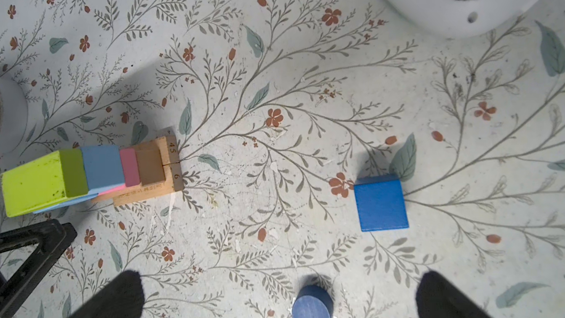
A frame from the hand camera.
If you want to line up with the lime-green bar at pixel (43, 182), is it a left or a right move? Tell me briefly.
My answer: left.
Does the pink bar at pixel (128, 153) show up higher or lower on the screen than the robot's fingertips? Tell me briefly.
The pink bar at pixel (128, 153) is higher in the picture.
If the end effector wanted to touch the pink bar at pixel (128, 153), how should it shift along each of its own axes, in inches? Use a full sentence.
The gripper should go 4.8 in to the left, 1.4 in down and 5.3 in forward.
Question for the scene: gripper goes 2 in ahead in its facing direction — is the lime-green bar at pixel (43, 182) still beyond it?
Yep.
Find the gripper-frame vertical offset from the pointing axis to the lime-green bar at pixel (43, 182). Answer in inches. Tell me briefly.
Move the gripper 1.0 in down.
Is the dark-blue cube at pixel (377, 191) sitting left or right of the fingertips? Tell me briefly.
Should be right.
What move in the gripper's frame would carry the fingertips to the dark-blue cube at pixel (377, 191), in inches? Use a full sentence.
Move the gripper 2.6 in to the right, 1.3 in down and 3.4 in forward.
